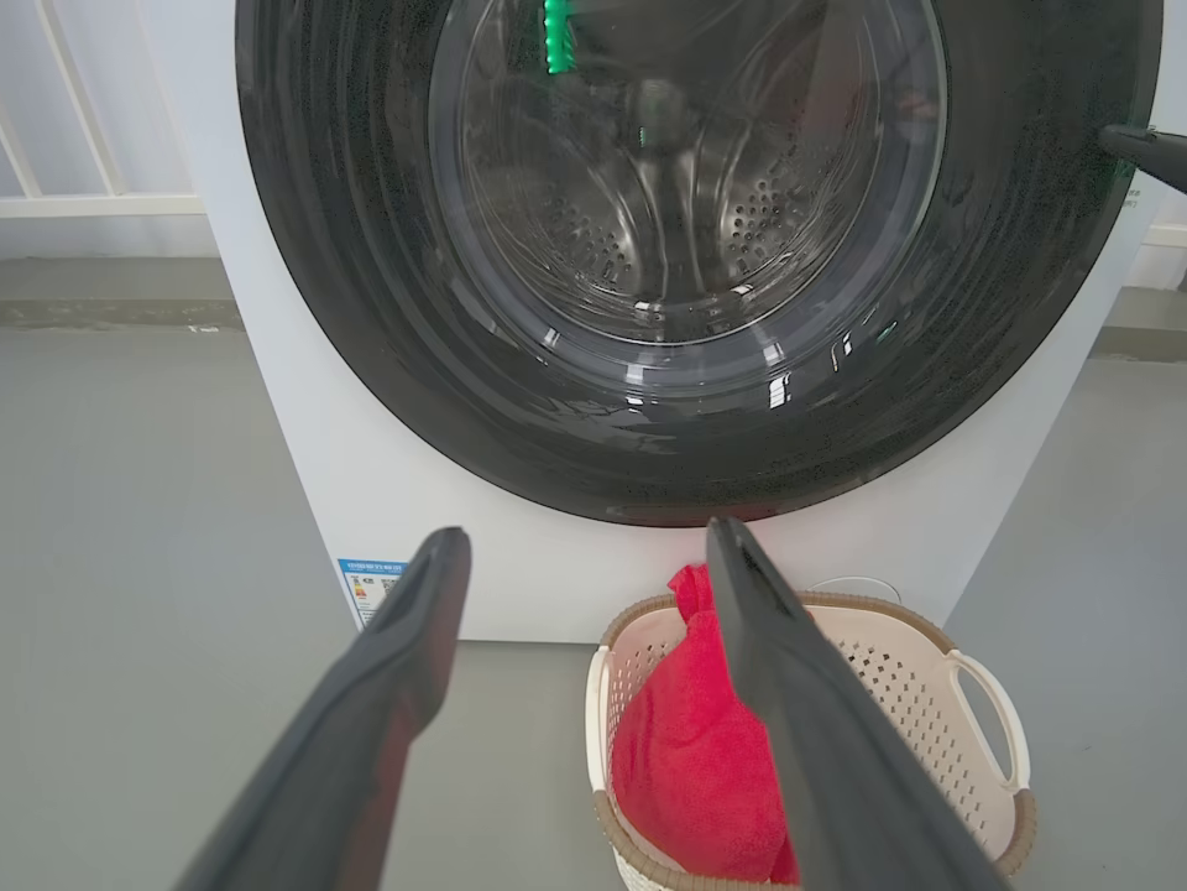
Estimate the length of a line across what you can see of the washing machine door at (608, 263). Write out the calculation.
True size ≈ 43.4 cm
Edge pixels: (286, 263), (1094, 263)
Apparent size = 1094 − 286 = 808 px
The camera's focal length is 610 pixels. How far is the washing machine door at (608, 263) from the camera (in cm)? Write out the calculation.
Depth = focal length × true size / apparent size = 610 × 43.4 / 808 = 32.8 cm
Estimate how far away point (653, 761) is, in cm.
40.4
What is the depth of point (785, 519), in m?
0.47
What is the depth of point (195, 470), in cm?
78.7
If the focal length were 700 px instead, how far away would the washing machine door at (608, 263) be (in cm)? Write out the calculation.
Depth = focal length × true size / apparent size = 700 × 43.4 / 808 = 37.6 cm
